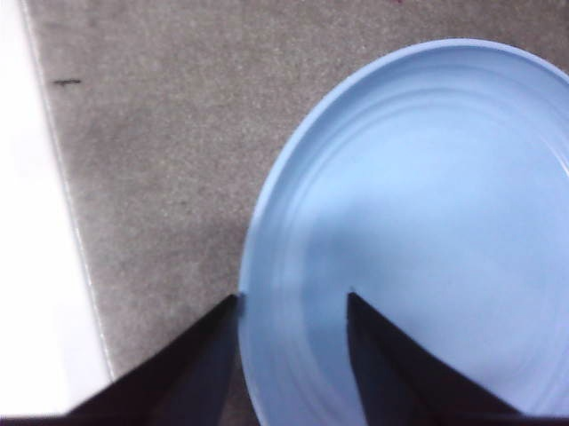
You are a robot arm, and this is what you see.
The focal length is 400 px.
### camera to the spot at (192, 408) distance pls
8.2 centimetres

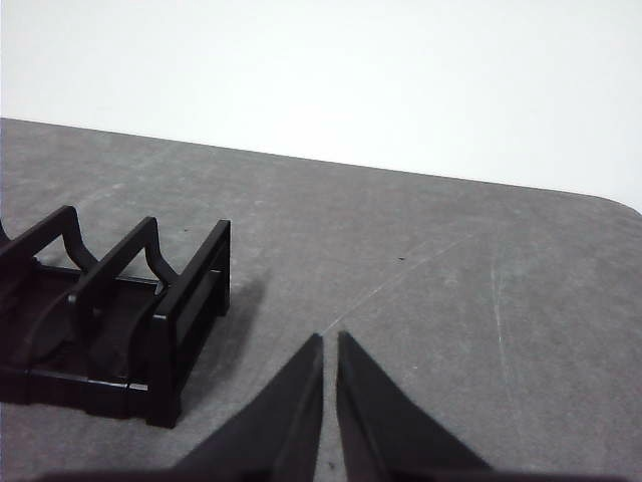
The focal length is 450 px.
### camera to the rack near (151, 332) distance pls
22.8 centimetres

